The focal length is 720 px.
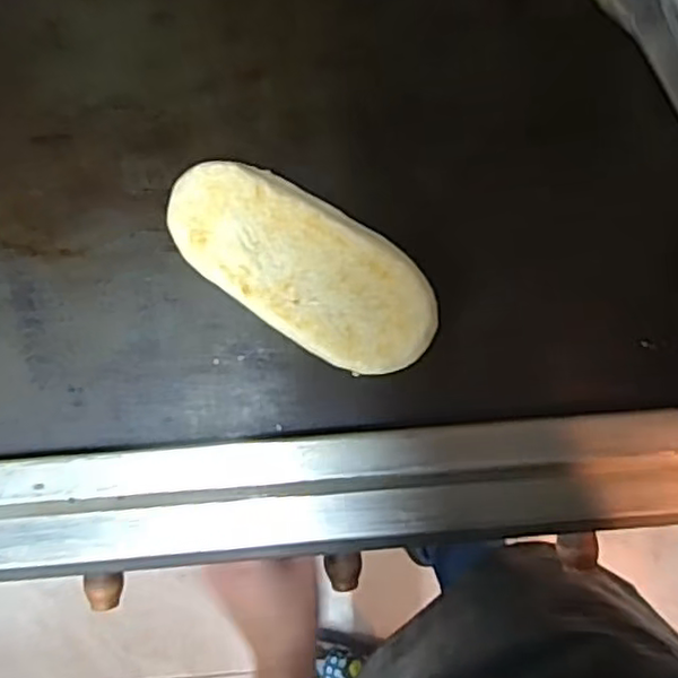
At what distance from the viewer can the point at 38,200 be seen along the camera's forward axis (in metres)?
0.366

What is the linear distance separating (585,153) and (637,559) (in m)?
1.236

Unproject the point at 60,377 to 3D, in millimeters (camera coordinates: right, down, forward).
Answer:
(-146, 20, 373)

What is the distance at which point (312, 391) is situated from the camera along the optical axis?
0.377 metres

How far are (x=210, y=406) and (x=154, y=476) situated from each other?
4.8cm

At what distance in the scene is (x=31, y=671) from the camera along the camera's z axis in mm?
1369

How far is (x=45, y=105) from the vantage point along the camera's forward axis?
0.364 m

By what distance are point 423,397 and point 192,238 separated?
145mm

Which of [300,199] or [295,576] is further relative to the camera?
[295,576]

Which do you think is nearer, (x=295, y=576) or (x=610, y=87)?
(x=610, y=87)

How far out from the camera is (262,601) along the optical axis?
0.534 metres

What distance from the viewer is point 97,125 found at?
1.202 ft

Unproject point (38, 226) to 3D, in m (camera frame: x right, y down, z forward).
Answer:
(-0.157, -0.059, 0.367)

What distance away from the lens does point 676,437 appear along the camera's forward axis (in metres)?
0.390

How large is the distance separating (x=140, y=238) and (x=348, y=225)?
111 millimetres

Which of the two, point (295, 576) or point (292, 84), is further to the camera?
point (295, 576)

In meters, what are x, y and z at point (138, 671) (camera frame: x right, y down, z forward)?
(-0.381, 0.626, 1.391)

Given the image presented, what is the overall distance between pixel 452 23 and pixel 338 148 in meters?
0.088

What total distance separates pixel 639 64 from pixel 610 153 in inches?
1.82

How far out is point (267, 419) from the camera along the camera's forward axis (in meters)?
0.378

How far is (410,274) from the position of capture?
0.353 meters
